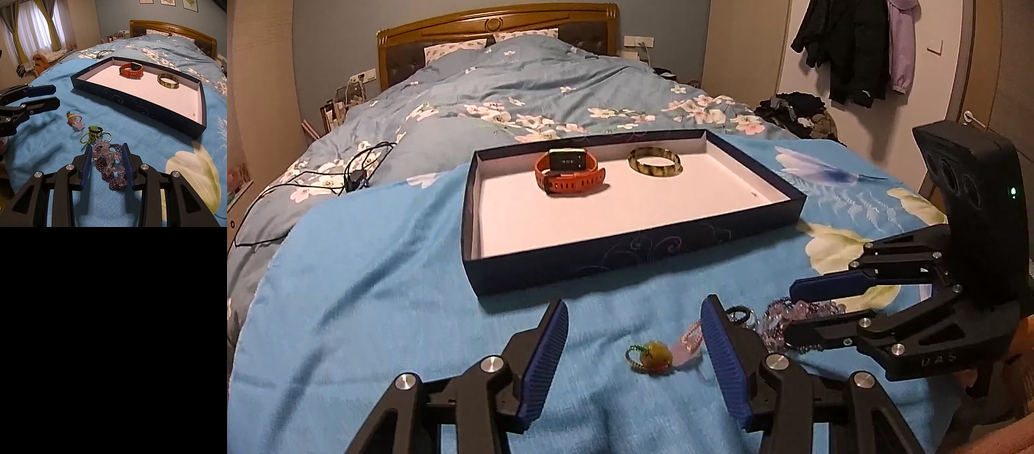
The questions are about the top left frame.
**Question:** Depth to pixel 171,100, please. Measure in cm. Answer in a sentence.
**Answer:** Along the camera's viewing axis, pixel 171,100 is 20.0 cm out.

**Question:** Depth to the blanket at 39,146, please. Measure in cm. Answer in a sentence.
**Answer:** Along the camera's viewing axis, the blanket at 39,146 is 14.3 cm out.

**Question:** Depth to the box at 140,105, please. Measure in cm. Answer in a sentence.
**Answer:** Along the camera's viewing axis, the box at 140,105 is 16.7 cm out.

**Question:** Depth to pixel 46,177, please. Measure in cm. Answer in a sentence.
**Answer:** Along the camera's viewing axis, pixel 46,177 is 6.1 cm out.

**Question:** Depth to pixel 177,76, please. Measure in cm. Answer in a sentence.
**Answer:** Along the camera's viewing axis, pixel 177,76 is 25.2 cm out.

